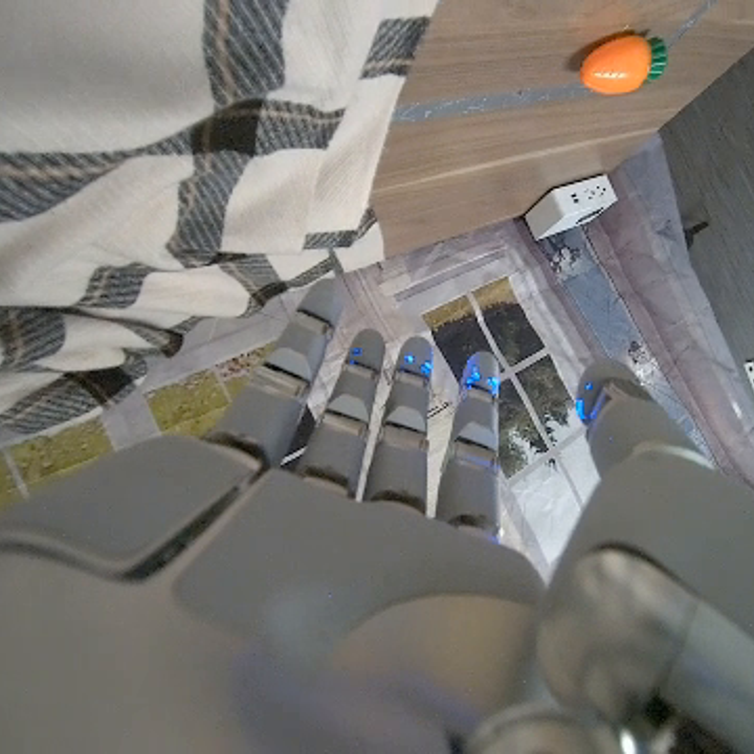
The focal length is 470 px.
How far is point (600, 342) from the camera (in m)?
0.779
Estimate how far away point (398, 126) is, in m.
0.367
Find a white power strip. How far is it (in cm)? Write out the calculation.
Position in the image: (581, 200)
Edge pixels: (526, 220), (613, 191)
Size in pixels = sqrt((613 - 526)**2 + (220 - 191)**2) = 92 px
Actual size ~ 15.8 cm
Depth = focal length * actual size / size in pixels = 470 * 15.8 / 92 = 80.7 cm
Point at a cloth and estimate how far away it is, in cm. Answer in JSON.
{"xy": [68, 170], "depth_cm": 22.6}
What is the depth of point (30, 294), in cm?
29.2
